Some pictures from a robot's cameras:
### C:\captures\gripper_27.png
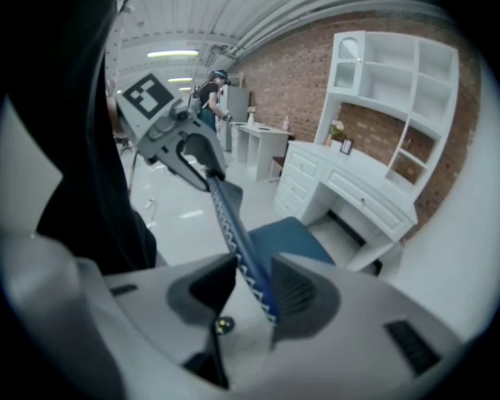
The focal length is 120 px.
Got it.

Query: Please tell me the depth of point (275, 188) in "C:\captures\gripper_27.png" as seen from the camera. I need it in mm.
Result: Approx. 1720 mm
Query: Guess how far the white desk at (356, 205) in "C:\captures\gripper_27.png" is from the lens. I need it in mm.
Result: Approx. 568 mm
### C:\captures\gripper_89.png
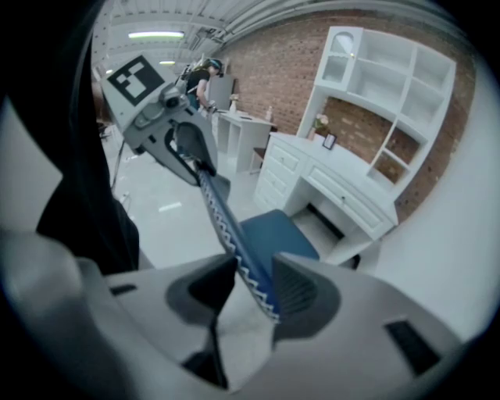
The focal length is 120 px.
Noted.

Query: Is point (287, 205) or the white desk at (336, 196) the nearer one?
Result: The white desk at (336, 196)
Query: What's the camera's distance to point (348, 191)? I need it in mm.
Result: Approx. 547 mm
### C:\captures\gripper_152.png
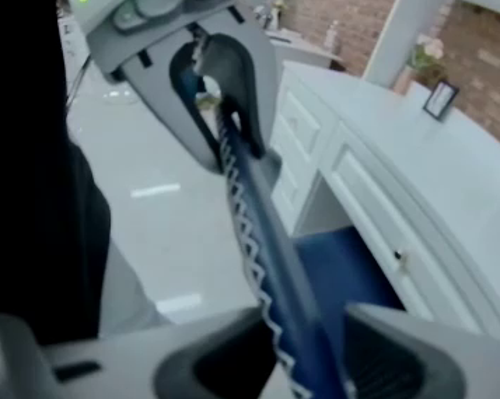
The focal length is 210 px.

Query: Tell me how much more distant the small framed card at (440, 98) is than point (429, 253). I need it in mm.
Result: Approx. 315 mm
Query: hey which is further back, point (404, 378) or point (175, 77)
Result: Point (175, 77)
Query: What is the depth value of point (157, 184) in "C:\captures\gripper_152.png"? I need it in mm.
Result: Approx. 1258 mm
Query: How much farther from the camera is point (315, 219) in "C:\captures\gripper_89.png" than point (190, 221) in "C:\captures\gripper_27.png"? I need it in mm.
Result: 283 mm
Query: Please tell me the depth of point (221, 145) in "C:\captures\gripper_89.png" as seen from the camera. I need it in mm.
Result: Approx. 2052 mm
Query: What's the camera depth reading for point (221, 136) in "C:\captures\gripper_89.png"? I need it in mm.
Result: Approx. 1939 mm
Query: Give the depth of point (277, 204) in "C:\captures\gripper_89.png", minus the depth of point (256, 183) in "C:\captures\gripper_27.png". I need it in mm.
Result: -734 mm
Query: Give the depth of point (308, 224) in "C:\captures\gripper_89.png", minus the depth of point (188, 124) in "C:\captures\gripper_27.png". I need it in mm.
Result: 1139 mm
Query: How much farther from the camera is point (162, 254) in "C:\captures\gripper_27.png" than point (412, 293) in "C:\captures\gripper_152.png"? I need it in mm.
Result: 513 mm
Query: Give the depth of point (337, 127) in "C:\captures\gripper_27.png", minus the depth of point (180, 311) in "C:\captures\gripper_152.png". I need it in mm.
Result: 122 mm
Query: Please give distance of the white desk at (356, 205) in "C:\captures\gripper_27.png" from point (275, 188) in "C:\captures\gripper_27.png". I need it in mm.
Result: Approx. 1196 mm
